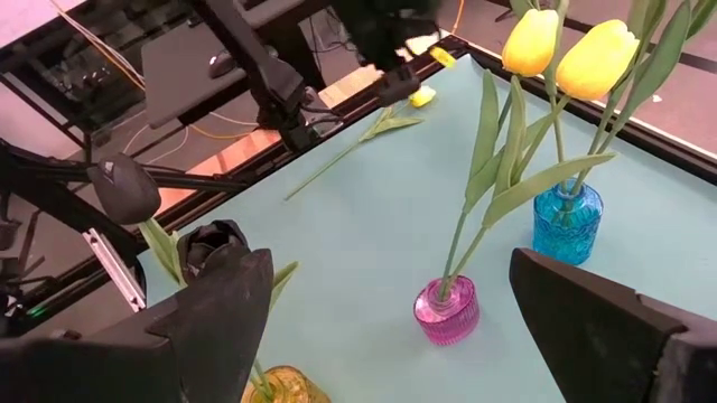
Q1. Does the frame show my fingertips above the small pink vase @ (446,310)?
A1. Yes.

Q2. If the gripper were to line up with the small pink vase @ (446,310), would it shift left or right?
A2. Right.

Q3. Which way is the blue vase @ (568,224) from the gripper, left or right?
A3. Right.

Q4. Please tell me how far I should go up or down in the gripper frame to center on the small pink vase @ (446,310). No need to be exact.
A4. Down: 169 millimetres.

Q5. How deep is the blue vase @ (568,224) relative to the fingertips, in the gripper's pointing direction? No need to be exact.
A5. About 239 millimetres.

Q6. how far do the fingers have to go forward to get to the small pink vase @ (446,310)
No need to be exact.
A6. About 200 millimetres.

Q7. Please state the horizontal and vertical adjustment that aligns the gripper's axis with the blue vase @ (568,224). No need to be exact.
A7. Right: 194 millimetres; down: 93 millimetres.

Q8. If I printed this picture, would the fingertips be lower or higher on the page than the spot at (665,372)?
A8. Higher.

